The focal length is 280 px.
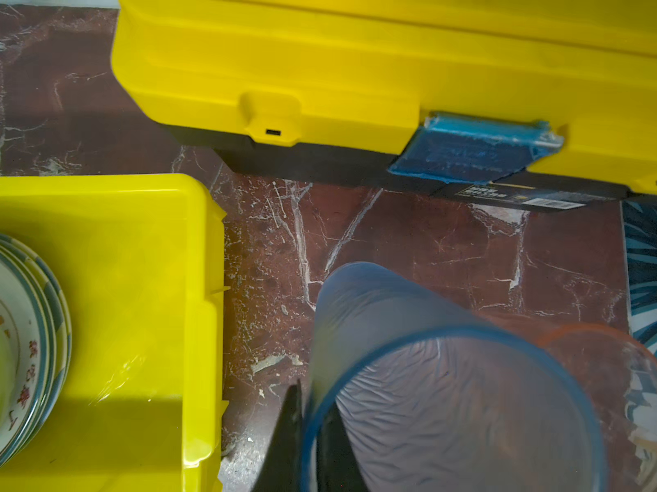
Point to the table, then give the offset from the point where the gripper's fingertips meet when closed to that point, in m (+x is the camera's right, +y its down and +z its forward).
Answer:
(432, 238), offset (0.112, -0.056, 0.195)

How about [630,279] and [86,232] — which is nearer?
[86,232]

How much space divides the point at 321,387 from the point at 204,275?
121 millimetres

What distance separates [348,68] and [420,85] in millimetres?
31

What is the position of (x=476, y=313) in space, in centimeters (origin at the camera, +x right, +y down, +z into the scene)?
(14.5, 6.2, 28.8)

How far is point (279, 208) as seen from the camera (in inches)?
10.91

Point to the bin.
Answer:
[202,263]

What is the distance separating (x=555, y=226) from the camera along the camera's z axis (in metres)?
0.302

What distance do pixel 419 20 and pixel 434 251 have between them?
21.2 centimetres

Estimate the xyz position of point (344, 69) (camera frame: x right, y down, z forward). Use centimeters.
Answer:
(0.6, -6.8, 11.4)

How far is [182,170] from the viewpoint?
27.0 centimetres

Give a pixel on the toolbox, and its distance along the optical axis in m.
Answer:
[346, 64], 0.111 m

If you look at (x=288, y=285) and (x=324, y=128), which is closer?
(x=324, y=128)

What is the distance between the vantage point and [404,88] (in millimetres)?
121

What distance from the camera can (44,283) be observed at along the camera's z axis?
0.734ft

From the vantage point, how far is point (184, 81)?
11.8 centimetres

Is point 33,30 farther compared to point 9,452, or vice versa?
point 33,30

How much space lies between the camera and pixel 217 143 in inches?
6.42

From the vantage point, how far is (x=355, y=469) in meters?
0.062

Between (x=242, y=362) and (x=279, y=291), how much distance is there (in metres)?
0.072
